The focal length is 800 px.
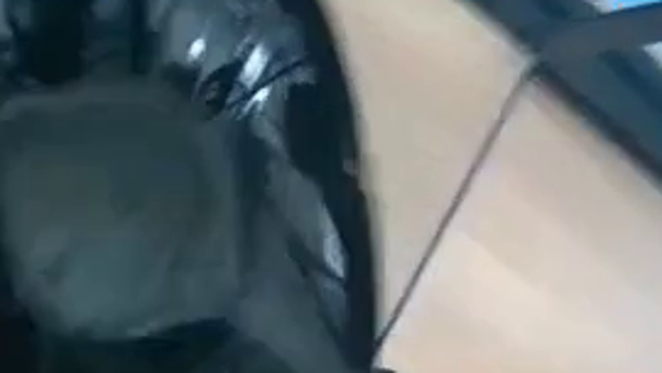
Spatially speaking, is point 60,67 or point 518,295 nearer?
point 60,67

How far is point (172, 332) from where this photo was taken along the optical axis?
164mm

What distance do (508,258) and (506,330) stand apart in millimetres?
23

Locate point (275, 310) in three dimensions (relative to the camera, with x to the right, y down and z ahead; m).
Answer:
(-0.012, 0.027, 0.172)

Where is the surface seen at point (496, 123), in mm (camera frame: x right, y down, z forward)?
(46, -17, 240)

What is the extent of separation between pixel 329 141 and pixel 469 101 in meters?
0.064

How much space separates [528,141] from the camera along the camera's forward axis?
251 millimetres

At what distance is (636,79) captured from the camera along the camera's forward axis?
253 millimetres

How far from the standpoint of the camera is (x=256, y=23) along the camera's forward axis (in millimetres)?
174

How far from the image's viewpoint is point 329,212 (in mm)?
179

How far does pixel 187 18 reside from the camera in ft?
0.553

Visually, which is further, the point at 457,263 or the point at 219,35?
the point at 457,263

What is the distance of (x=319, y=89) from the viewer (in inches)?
7.12

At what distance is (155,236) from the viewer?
163 millimetres

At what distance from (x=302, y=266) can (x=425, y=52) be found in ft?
0.253

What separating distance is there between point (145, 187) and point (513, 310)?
14.0 centimetres

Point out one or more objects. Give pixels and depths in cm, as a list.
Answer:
- rounded wavy-edged plate [116,190]: 16.1 cm
